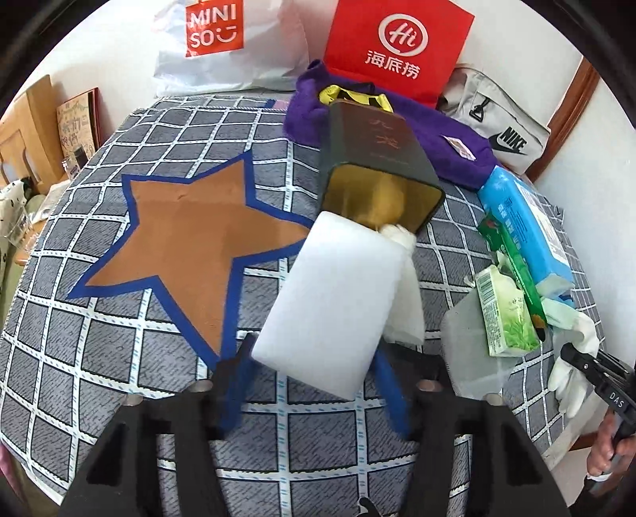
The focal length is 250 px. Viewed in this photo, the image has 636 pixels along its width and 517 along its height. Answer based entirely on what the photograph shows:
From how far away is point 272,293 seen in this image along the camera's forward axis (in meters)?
0.141

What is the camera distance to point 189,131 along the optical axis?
0.697ft

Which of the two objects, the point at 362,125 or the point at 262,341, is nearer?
the point at 262,341

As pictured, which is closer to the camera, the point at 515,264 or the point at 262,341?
the point at 262,341

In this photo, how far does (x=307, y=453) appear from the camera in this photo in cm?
10.3

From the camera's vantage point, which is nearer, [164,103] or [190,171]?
[190,171]

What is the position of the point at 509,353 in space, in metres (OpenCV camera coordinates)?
(0.150, 0.059, 0.136)

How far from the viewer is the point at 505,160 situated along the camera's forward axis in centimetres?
38.7

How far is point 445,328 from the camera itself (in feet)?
0.506

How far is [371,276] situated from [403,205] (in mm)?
71

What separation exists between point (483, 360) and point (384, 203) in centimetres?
14.1

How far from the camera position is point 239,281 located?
0.463 ft

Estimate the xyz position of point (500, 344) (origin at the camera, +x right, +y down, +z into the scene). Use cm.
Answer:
(13.4, 4.9, 13.4)

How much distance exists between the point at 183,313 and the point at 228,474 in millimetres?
93

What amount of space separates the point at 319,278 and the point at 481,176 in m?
0.280

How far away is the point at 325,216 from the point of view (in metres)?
0.116

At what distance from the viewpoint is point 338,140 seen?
5.53 inches

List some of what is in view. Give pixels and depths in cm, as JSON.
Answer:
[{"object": "brown star", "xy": [199, 247], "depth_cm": 14.6}]
